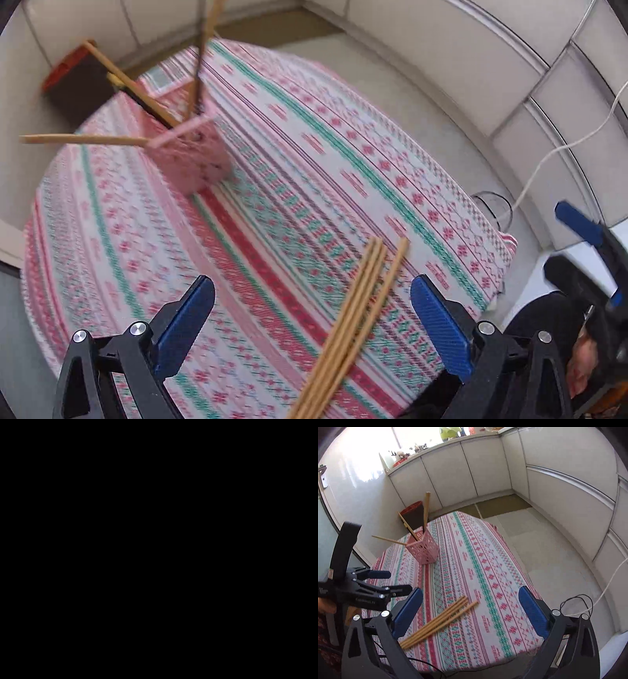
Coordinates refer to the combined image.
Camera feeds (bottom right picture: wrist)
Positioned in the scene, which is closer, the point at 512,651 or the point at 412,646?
the point at 512,651

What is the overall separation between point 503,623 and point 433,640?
164mm

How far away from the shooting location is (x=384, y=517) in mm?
762

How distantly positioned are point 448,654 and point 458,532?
1.401 feet

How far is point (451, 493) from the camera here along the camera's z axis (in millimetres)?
1129

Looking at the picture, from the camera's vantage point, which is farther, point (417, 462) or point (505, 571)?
point (417, 462)

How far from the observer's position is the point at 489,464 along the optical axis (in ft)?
3.060

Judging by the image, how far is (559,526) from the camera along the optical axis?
0.623 metres

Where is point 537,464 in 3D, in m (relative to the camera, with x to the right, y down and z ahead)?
(0.433, -0.592, 0.516)

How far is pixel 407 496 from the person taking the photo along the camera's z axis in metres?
1.050

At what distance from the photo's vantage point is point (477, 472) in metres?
0.994

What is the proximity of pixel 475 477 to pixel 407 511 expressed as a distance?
738 millimetres

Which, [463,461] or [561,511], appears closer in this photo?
[561,511]

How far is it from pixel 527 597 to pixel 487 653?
0.588 feet

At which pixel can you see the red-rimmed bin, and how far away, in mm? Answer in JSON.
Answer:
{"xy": [413, 514], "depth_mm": 947}

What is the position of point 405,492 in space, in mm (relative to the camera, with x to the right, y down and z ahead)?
(-698, -670, 1017)

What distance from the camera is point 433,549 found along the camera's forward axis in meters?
0.390

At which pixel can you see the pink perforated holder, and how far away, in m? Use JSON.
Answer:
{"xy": [423, 551], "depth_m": 0.357}

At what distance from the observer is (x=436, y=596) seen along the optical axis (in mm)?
302
